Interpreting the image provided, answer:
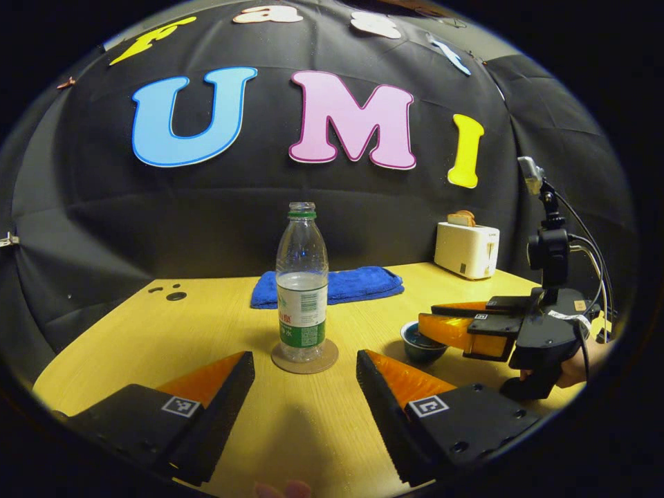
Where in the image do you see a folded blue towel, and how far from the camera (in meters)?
(334, 285), 0.470 meters

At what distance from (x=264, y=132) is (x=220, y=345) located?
0.47 metres

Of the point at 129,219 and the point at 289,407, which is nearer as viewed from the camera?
the point at 289,407

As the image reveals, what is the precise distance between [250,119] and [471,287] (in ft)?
2.29

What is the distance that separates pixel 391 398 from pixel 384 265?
0.57 metres

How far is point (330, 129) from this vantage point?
1.440ft

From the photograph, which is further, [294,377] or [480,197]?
[480,197]

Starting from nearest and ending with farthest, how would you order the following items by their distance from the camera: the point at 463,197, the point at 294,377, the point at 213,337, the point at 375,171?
the point at 294,377, the point at 213,337, the point at 375,171, the point at 463,197

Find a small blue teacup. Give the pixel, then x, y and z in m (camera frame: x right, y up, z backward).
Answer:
[420, 346], at (0.110, -0.128, -0.224)

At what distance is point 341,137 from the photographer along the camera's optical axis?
45.1 centimetres

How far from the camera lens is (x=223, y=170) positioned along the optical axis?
0.40m

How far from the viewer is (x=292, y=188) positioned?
467mm

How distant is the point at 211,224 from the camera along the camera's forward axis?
44.2cm

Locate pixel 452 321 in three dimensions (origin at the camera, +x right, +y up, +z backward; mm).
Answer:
(134, -88, -205)

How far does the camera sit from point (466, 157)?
572 millimetres

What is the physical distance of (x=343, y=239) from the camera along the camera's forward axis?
22.08 inches

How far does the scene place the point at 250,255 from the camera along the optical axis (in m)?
0.51

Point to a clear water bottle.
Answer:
(303,290)

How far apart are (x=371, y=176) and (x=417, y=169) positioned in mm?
152

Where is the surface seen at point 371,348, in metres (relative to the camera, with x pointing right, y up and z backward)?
(0.060, -0.159, -0.281)

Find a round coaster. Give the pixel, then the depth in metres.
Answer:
(282, 364), 0.237 metres
